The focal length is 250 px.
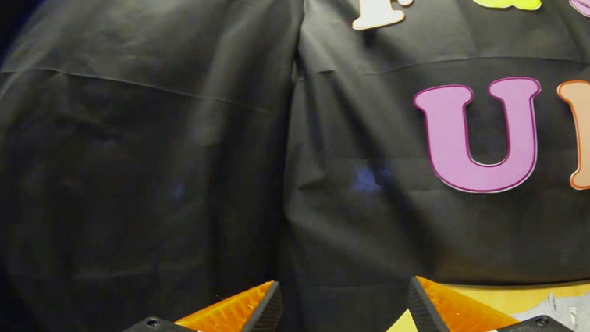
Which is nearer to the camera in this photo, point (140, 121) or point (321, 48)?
point (140, 121)

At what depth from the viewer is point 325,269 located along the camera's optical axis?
2.224ft

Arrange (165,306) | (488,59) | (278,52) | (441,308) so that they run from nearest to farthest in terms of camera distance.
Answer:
(441,308), (165,306), (488,59), (278,52)

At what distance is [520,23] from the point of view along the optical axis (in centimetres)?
36.7

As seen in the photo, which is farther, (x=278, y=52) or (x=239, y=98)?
(x=278, y=52)

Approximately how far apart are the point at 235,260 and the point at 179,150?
295 mm

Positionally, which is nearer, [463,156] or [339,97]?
[463,156]

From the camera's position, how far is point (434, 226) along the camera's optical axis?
0.560 meters

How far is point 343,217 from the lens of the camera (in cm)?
69.3

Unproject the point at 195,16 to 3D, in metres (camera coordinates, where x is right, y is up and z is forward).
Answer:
(-0.267, 0.406, 0.472)

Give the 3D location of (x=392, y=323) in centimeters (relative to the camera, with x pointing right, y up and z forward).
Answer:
(26.8, -54.4, 57.3)

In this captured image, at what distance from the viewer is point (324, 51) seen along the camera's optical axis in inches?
29.92

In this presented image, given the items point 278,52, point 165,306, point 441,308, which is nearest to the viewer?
point 441,308

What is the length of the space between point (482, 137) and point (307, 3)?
35.63 inches

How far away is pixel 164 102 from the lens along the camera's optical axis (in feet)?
1.397

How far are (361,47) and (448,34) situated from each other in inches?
11.06

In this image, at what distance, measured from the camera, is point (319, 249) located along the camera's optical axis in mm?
693

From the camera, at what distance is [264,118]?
0.667 m

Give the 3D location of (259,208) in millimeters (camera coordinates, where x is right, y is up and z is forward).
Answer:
(-94, -121, 629)

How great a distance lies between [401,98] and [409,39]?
224 millimetres

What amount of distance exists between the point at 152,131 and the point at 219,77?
0.217 meters

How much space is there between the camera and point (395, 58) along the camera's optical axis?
632mm

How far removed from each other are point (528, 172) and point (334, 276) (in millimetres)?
626
